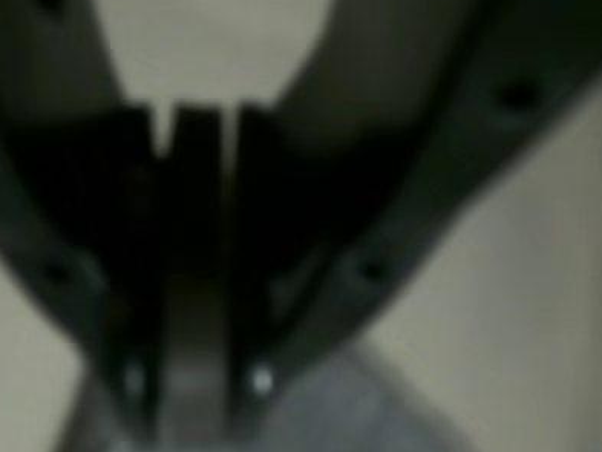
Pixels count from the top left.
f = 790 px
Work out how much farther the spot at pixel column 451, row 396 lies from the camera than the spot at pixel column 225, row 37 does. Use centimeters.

It's 13.7 cm farther away.

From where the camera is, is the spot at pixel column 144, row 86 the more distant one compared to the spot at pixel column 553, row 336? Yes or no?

no

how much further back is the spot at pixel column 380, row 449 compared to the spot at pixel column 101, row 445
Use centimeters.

Approximately 13.9 cm.

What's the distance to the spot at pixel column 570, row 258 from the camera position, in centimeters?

Looks like 62.0 cm.

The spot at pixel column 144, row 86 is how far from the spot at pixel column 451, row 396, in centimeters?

Somewhere around 25.7 cm.

